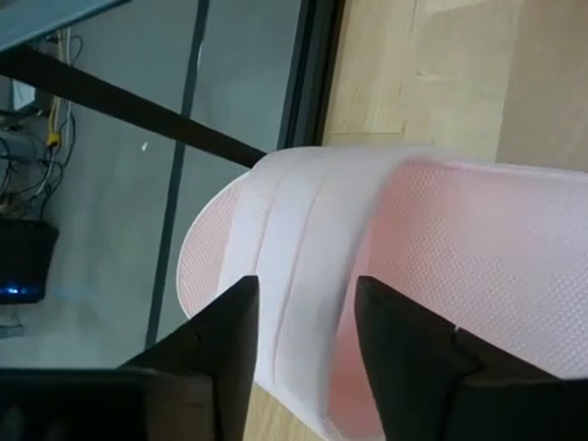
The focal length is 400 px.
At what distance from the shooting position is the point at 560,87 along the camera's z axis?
7.08 inches

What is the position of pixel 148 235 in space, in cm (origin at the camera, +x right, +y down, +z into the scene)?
(-68.1, 7.2, 182.7)

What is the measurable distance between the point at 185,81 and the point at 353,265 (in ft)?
6.244

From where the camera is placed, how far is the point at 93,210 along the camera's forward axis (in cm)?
215.1

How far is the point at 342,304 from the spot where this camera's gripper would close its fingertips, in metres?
0.010

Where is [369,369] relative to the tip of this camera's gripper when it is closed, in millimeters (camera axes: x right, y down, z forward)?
(13, 15, -16)

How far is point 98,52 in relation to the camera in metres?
2.358

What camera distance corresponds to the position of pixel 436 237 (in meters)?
0.132

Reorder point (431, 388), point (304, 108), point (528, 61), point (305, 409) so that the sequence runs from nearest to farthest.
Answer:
point (431, 388), point (305, 409), point (528, 61), point (304, 108)

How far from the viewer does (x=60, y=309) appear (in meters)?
2.232

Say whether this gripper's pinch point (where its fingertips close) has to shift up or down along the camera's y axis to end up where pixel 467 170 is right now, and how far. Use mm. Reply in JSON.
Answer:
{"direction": "up", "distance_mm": 36}

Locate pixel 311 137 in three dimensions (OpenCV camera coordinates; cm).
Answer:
(1.1, -5.1, 24.5)

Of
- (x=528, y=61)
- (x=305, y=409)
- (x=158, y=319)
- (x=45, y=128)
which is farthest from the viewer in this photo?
(x=45, y=128)

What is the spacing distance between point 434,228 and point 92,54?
280.8cm

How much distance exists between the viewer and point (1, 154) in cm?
248.3

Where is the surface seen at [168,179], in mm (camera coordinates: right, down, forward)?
(-576, -188, 1794)

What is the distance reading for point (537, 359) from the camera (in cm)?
11.5

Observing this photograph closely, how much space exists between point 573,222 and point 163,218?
70.47 inches

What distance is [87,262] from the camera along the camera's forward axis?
6.953ft

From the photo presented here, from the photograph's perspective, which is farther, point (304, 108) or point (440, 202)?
point (304, 108)

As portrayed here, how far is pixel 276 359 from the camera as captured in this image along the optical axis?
12.3 cm

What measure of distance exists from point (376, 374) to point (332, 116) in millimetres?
186

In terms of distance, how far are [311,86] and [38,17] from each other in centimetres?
16.5

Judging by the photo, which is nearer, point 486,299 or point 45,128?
point 486,299

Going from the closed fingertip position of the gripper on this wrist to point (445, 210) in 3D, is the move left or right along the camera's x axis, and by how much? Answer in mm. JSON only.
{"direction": "right", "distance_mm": 44}

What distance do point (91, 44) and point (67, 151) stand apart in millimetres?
685

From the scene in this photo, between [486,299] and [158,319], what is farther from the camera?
[158,319]
